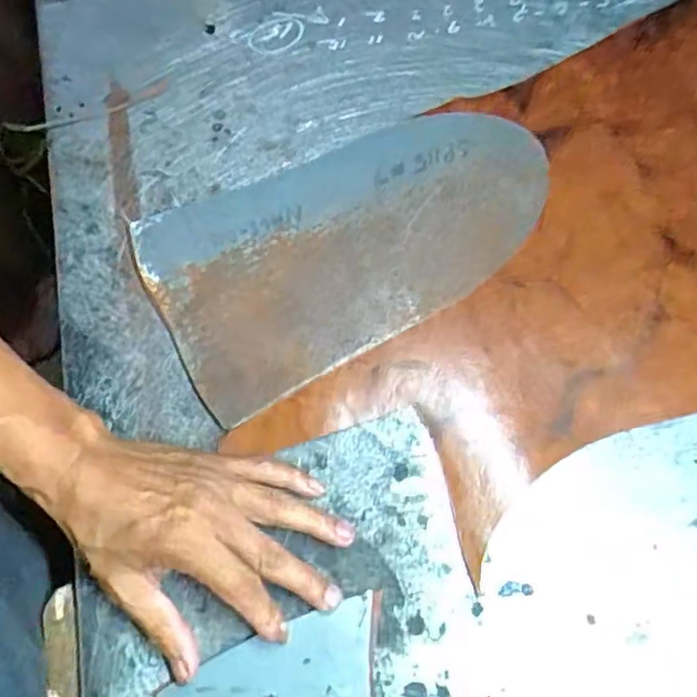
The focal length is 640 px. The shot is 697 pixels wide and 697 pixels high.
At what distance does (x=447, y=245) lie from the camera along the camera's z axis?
44.7 cm

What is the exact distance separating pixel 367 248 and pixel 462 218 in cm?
7.1

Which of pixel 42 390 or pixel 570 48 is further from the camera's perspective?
pixel 570 48

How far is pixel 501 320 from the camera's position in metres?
0.42

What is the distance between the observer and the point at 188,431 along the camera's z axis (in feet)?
1.34

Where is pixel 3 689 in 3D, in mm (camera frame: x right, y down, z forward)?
(-161, 159, 301)

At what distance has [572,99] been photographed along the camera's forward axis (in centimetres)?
48.1

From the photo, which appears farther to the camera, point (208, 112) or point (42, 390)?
point (208, 112)

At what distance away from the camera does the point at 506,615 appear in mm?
365

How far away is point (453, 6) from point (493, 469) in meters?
0.38

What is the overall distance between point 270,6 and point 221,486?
0.39 meters

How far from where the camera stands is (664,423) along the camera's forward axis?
1.320 ft

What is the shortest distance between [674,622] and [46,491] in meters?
0.35

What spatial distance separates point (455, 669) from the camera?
356mm

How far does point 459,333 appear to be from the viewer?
423mm

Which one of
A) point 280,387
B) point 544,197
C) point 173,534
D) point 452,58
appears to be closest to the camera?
point 173,534

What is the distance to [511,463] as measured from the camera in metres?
0.40

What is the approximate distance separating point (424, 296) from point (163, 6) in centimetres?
33.7

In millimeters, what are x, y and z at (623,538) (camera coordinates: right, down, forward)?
(162, 112, 380)

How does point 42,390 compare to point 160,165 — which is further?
point 160,165

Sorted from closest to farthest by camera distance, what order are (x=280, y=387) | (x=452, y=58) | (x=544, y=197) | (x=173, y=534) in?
(x=173, y=534)
(x=280, y=387)
(x=544, y=197)
(x=452, y=58)

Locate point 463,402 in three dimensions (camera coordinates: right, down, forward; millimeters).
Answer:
(73, 34, 408)

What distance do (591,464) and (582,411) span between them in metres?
0.03
